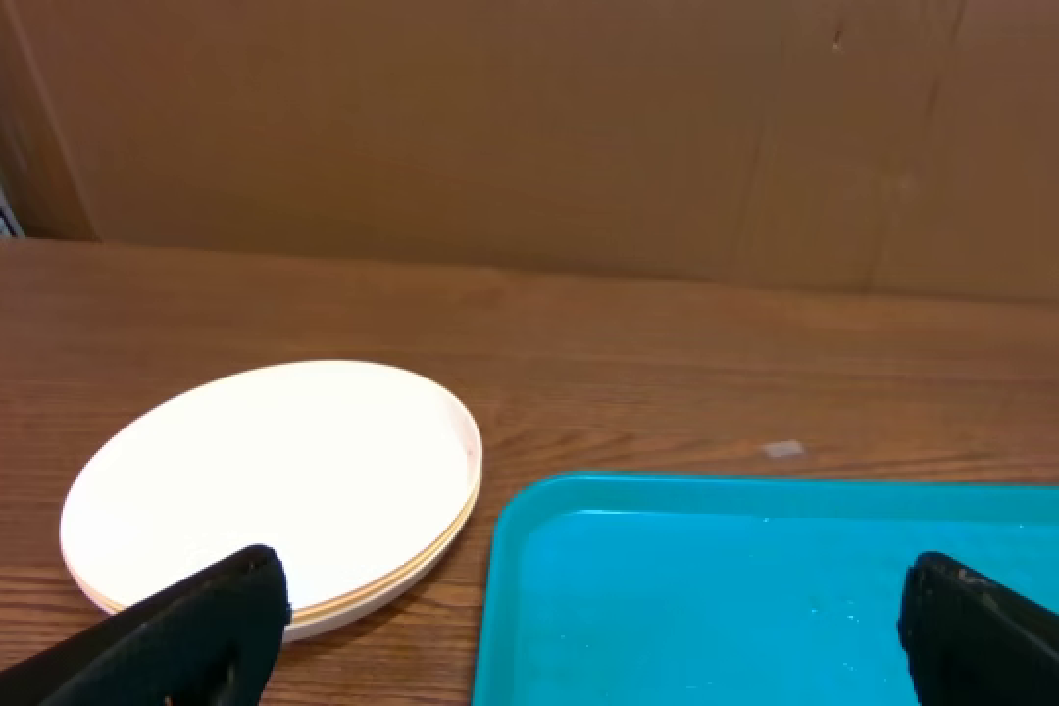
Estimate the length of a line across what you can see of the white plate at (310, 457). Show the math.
True span ≈ 18.2 cm
Opposite edges: (86, 465), (465, 519)
Apparent span = √((465 - 86)² + (519 - 465)²) = 383 px
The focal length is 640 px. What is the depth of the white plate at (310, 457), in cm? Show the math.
Depth = focal length · true span / apparent span = 640 · 18.2 / 383 = 30.4 cm
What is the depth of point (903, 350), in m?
0.524
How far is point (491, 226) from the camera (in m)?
0.591
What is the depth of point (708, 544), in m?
0.322
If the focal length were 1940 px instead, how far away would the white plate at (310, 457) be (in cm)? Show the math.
Depth = focal length · true span / apparent span = 1940 · 18.2 / 383 = 92.2 cm
